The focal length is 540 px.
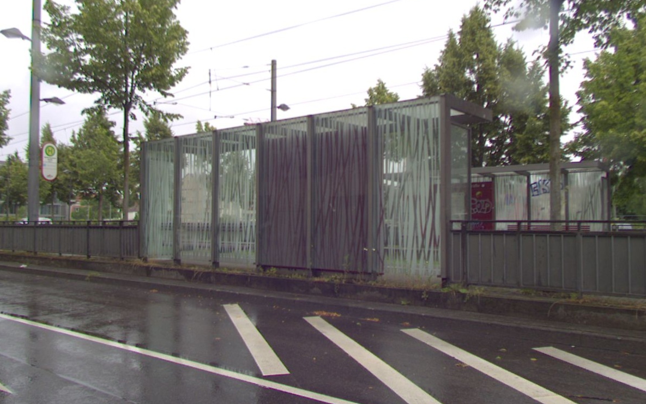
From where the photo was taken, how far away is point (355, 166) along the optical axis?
8.77m

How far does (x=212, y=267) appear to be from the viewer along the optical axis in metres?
10.5

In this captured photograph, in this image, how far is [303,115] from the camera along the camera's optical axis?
30.3ft

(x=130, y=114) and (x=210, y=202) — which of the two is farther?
(x=130, y=114)

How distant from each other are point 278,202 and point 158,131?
1666 inches

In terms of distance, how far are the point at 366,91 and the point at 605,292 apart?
646 inches

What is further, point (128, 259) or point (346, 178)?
point (128, 259)

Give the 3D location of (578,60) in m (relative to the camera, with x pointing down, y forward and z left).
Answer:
(-1.77, 7.22, -3.27)

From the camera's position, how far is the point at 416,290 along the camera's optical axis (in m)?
7.79

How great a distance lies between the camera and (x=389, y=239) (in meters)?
8.24

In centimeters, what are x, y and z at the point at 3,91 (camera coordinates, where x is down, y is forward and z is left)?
(-387, 1889, 1152)

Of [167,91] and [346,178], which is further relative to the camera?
[167,91]

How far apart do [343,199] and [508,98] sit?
2751cm

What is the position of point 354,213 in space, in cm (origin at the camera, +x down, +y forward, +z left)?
(18, 878, -50)

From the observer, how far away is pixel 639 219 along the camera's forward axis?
634 cm

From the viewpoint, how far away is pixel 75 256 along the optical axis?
13.7m

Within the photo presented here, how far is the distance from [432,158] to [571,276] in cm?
236

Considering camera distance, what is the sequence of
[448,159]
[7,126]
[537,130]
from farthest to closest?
[537,130]
[7,126]
[448,159]

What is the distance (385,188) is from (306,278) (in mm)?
2031

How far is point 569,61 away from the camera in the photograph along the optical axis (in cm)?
727

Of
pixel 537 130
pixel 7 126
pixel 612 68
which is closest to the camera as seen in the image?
pixel 612 68

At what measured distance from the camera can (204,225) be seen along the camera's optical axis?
10763mm

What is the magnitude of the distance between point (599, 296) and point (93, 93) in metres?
11.5
